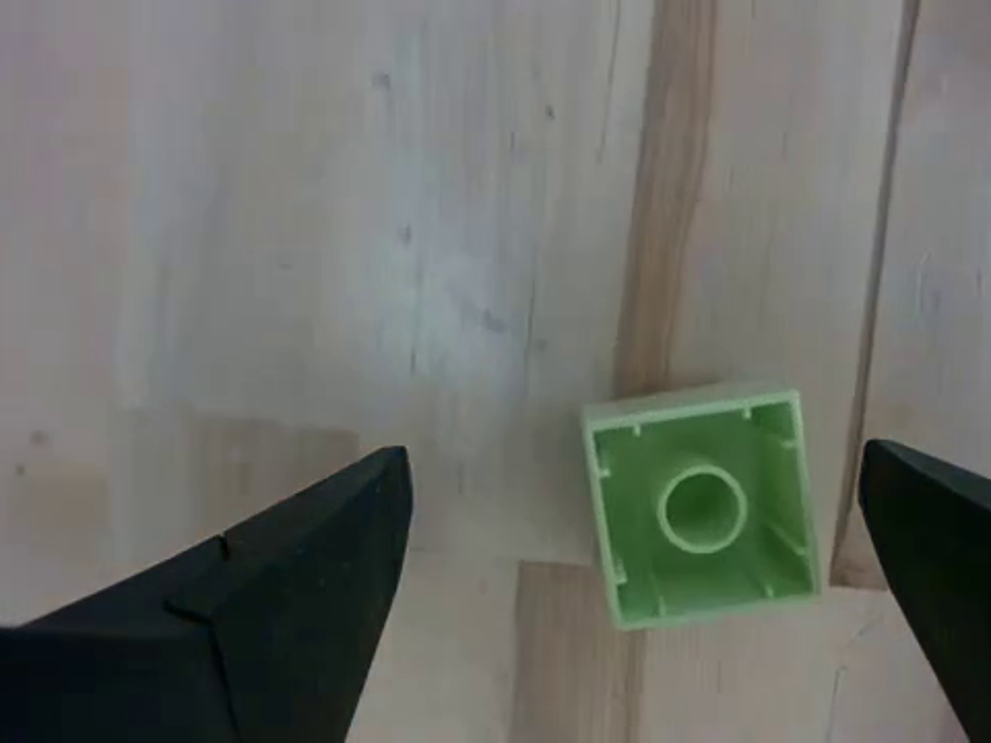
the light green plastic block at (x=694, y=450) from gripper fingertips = 1 centimeter
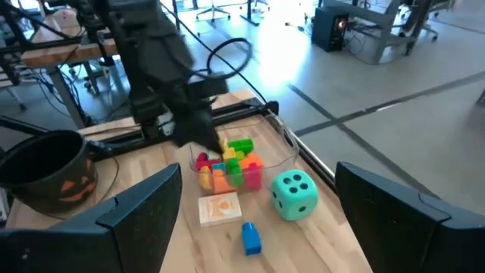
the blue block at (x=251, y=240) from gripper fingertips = 42 centimeters
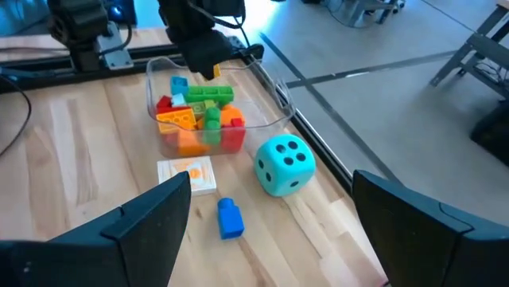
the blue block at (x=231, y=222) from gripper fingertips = 30 centimeters
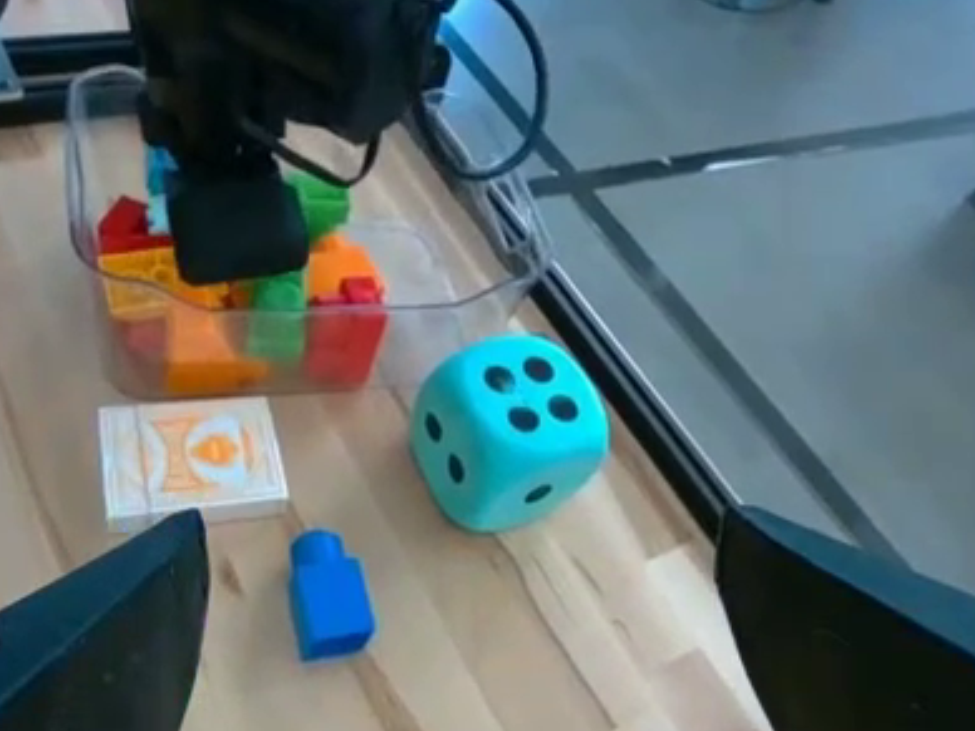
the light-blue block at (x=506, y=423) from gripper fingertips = 31 centimeters
